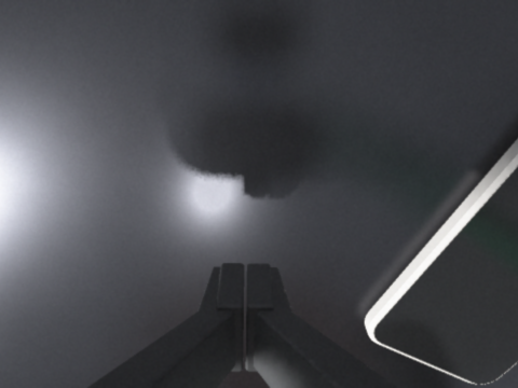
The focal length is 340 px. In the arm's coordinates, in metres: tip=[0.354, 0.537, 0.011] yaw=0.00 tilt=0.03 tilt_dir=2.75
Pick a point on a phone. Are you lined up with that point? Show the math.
Phone: at (508, 249)
Going straight down, the gripper lands at: (249, 218)
Error right in the picture ≈ 0.101 m
Error up in the picture ≈ -0.007 m
Picture right, in the arm's axes = (cos(yaw), sin(yaw)) = (cos(0.00), sin(0.00)) = (1.000, 0.000)
Picture up, in the arm's axes = (-sin(yaw), cos(yaw)) = (0.000, 1.000)
Move = error right × picture right + error up × picture up = 0.101 × (1.000, 0.000) + (-0.007) × (0.000, 1.000) = (0.101, -0.007) m
Goal = tip + move = (0.354, 0.537) + (0.101, -0.007) = (0.455, 0.530) m
Length of the move = √(0.101² + (-0.007)²) = 0.101 m
Lined up (within 0.02 m)? 0.101 ≥ 0.02, so no
